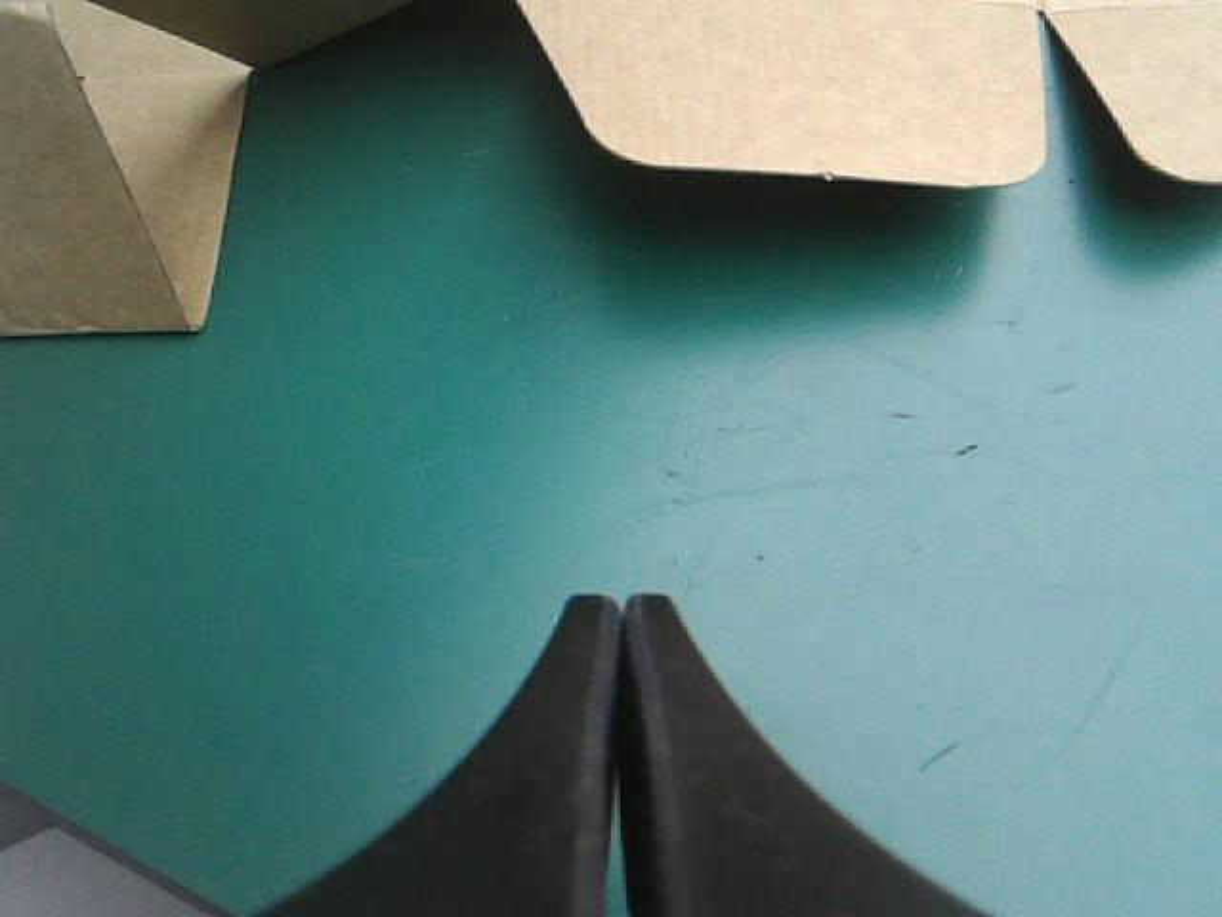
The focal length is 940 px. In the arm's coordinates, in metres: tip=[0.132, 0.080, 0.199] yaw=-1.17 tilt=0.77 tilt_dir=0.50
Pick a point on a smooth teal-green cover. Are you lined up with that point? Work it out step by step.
Smooth teal-green cover: pixel (506, 371)
Going straight down, the gripper lands at: (656, 737)
Error right in the image ≈ -0.044 m
Error up in the image ≈ 0.101 m
Image right, in the arm's axes = (cos(yaw), sin(yaw)) = (cos(-1.17), sin(-1.17)) = (0.390, -0.921)
Image up, in the arm's axes = (-sin(yaw), cos(yaw)) = (0.921, 0.390)
Move = error right × image right + error up × image up = -0.044 × (0.390, -0.921) + 0.101 × (0.921, 0.390) = (0.076, 0.080) m
Goal = tip + move = (0.132, 0.080) + (0.076, 0.080) = (0.208, 0.160) m
Length of the move = √(0.076² + 0.080²) = 0.110 m
Lined up (within 0.02 m)? 0.110 ≥ 0.02, so no
